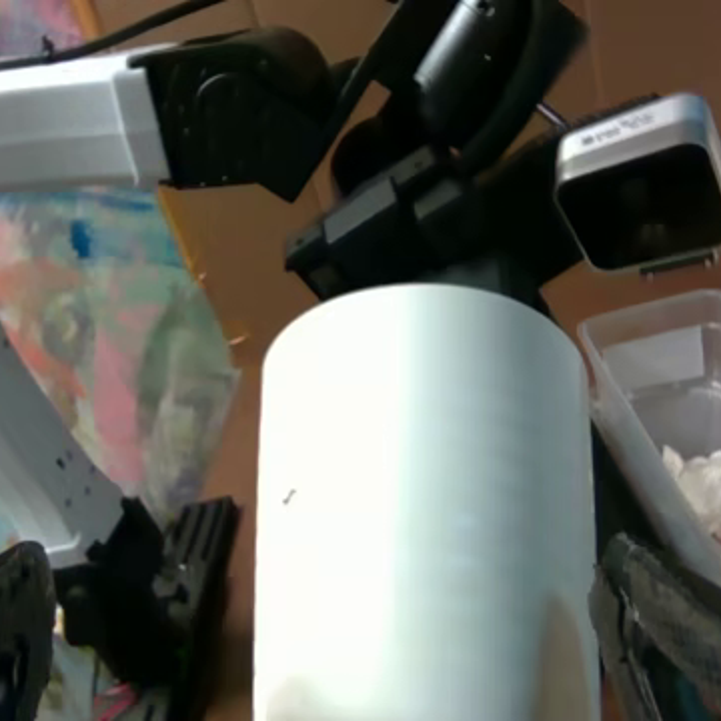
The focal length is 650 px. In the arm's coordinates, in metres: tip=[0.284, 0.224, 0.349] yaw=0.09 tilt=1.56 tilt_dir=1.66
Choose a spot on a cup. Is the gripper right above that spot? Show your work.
Cup: pixel (429, 461)
Going straight down, the gripper lands at: (352, 681)
Error right in the picture ~ 0.021 m
Error up in the picture ~ 0.023 m
Picture right, in the arm's axes = (cos(yaw), sin(yaw)) = (cos(0.09), sin(0.09)) = (0.996, 0.090)
Picture up, in the arm's axes = (-sin(yaw), cos(yaw)) = (-0.090, 0.996)
Move = error right * picture right + error up * picture up = 0.021 * (0.996, 0.090) + 0.023 * (-0.090, 0.996) = (0.019, 0.025) m
New position = tip + move = (0.284, 0.224) + (0.019, 0.025) = (0.303, 0.249) m
Length of the move = sqrt(0.019**2 + 0.025**2) = 0.031 m
Lined up (within 0.02 m)? 0.031 >= 0.02, so no
